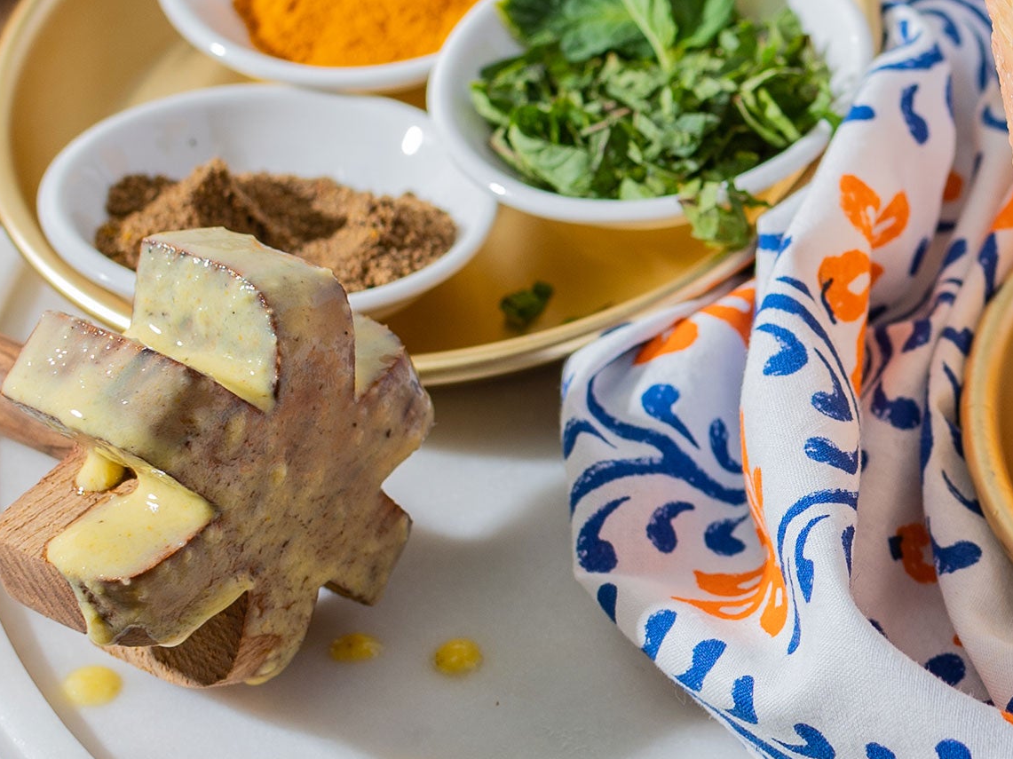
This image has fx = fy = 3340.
Can u tell how long the small white dish near <266, 150> is
No need to be exact.
~8 cm
Can u tell how long the ground brown spice is
No need to be exact.
~6 cm
